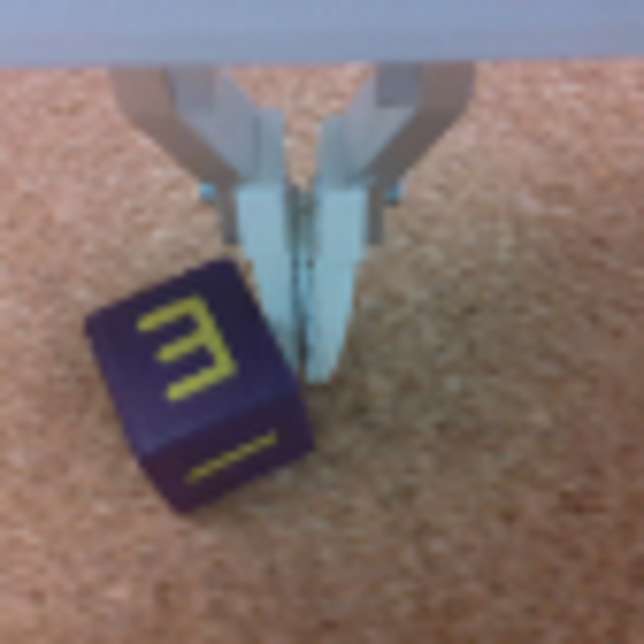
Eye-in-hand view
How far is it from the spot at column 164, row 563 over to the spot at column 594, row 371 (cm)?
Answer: approximately 10.7 cm
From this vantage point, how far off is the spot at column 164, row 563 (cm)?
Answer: approximately 17.5 cm
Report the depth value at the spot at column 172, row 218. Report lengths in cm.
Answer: approximately 22.2 cm
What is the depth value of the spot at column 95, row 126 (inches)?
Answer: approximately 9.5 in
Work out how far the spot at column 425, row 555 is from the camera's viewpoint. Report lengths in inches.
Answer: approximately 6.8 in
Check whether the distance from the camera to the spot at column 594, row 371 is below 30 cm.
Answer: yep
